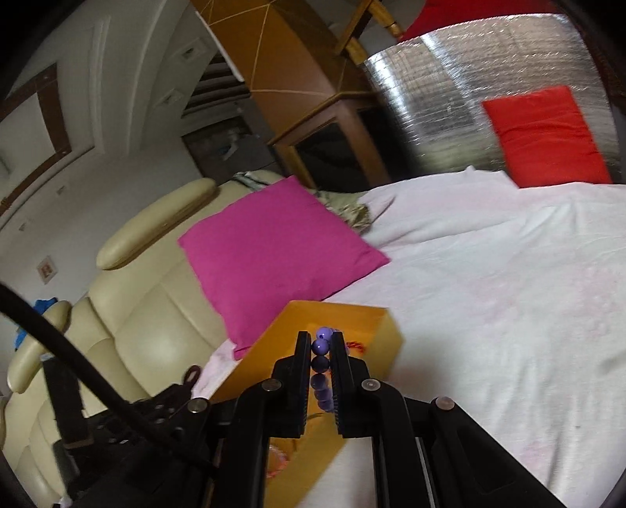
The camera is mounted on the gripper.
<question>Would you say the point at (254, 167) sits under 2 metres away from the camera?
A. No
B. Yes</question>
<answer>A</answer>
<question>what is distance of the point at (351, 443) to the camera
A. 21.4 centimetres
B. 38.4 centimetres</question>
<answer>A</answer>
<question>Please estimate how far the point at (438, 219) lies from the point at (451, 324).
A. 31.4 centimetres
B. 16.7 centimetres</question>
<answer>A</answer>
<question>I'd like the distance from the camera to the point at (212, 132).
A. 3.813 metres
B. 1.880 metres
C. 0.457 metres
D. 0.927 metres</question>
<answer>A</answer>
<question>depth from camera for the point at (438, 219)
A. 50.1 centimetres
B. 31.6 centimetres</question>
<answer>A</answer>
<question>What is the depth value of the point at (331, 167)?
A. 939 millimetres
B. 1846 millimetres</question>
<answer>A</answer>
